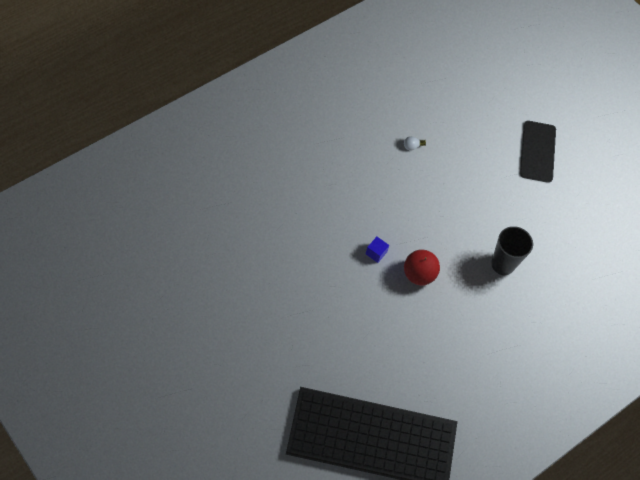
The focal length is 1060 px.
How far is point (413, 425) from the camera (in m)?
1.96
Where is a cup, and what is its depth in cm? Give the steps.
Position in the image: (513, 247)
Edge pixels: (492, 267), (525, 231)
Apparent span = sqrt((525 - 492)**2 + (267 - 231)**2) = 49 px
Actual span ~ 10.0 cm
Depth = focal length * actual span / apparent span = 1060 * 10.0 / 49 = 216.3 cm
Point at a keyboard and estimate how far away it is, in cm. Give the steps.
Position in the image: (371, 437)
Edge pixels: (293, 420), (452, 455)
Apparent span = sqrt((452 - 293)**2 + (455 - 420)**2) = 163 px
Actual span ~ 29.8 cm
Depth = focal length * actual span / apparent span = 1060 * 29.8 / 163 = 193.8 cm
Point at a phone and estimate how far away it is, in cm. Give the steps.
Position in the image: (538, 151)
Edge pixels: (522, 150), (554, 153)
Apparent span = sqrt((554 - 522)**2 + (153 - 150)**2) = 32 px
Actual span ~ 7.0 cm
Depth = focal length * actual span / apparent span = 1060 * 7.0 / 32 = 231.9 cm
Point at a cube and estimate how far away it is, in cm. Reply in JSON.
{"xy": [377, 249], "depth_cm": 210.0}
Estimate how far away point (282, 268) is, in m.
2.10
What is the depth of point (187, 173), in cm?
217.6
